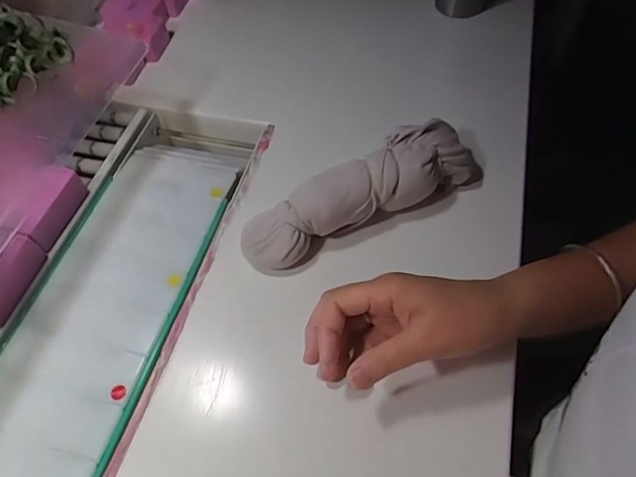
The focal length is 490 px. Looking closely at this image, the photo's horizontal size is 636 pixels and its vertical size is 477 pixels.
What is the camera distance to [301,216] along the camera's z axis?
1.272ft

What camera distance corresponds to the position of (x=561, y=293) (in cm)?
33.4

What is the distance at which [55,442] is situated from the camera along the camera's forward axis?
337 mm

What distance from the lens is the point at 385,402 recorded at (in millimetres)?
349

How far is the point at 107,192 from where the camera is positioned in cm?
45.4

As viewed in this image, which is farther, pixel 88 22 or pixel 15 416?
pixel 88 22

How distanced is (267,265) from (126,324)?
119mm

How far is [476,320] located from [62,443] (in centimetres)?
29.3

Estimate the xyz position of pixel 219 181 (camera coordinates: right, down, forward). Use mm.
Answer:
(-93, -54, 461)

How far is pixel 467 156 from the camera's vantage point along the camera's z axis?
0.429m

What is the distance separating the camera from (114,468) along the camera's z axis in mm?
335

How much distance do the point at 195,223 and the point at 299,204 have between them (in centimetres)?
10.5

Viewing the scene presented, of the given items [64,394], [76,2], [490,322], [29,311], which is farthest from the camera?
[76,2]

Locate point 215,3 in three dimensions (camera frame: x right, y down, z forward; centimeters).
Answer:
(-14.1, -32.4, 67.2)

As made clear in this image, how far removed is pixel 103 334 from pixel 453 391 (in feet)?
0.876

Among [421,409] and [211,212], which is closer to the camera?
[421,409]

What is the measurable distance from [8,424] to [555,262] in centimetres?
41.0

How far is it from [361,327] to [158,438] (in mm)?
362

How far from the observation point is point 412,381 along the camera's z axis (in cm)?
35.5

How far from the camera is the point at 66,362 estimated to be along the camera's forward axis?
365 millimetres

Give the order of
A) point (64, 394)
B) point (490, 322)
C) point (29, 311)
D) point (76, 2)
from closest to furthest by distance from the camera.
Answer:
point (490, 322)
point (64, 394)
point (29, 311)
point (76, 2)

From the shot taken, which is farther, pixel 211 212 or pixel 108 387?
pixel 211 212

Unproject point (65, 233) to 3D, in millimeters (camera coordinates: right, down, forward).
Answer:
(-230, -5, 444)
